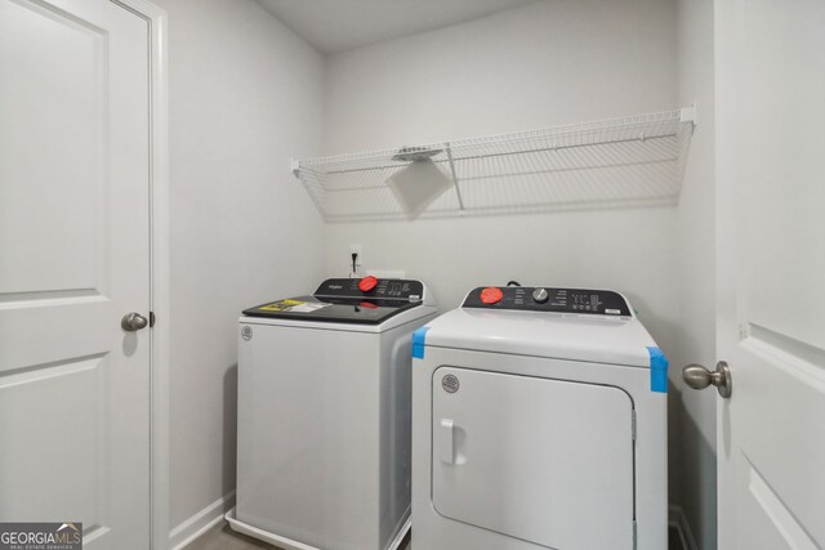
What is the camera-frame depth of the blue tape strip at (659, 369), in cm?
96.6
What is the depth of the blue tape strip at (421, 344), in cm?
124.9
